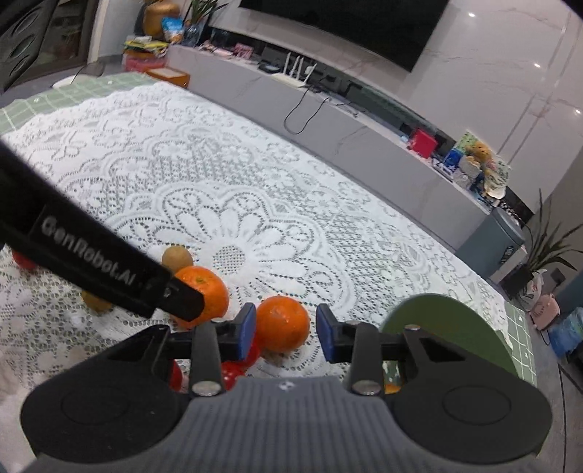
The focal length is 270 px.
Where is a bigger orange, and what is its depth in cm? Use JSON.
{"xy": [282, 330], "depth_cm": 18.3}
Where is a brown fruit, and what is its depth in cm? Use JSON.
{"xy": [94, 302], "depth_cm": 15.5}
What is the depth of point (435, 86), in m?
1.210
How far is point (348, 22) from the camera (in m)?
1.136
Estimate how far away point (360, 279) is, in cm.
29.8
